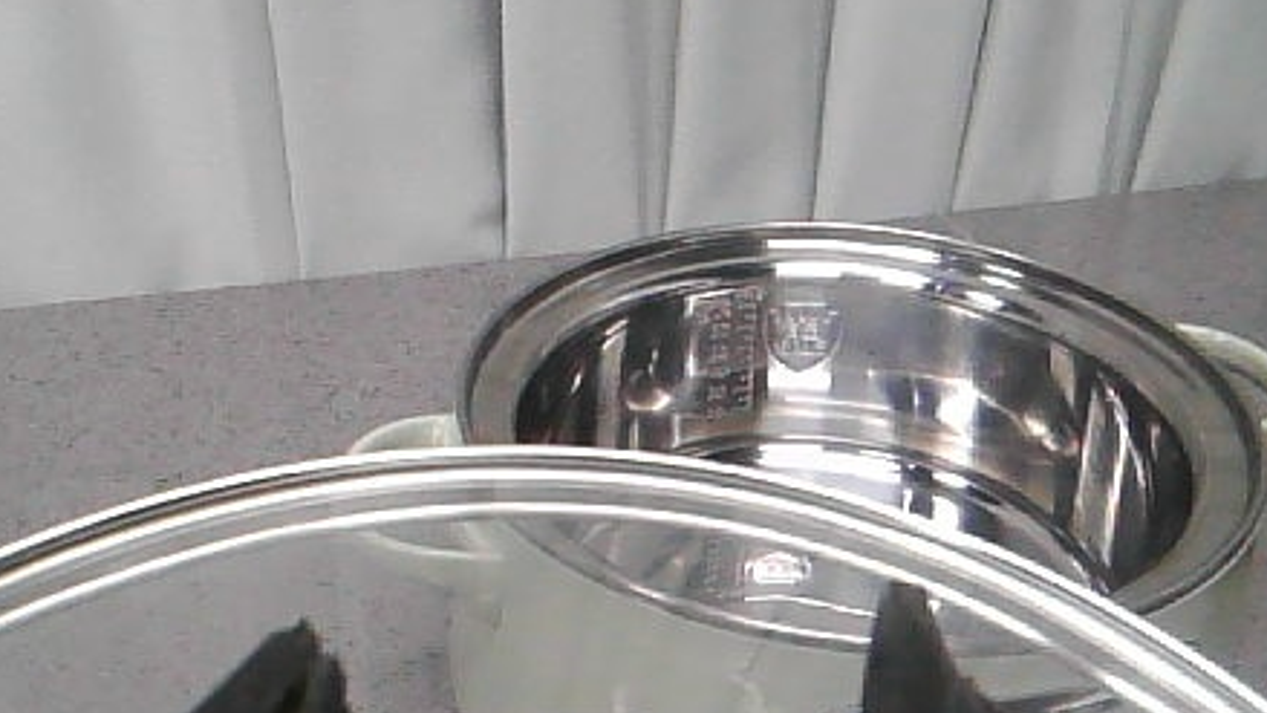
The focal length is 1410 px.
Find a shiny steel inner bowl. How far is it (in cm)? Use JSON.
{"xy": [948, 379], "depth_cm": 51.6}
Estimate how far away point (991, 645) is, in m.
0.187
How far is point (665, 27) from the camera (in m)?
0.766
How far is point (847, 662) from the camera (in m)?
0.337
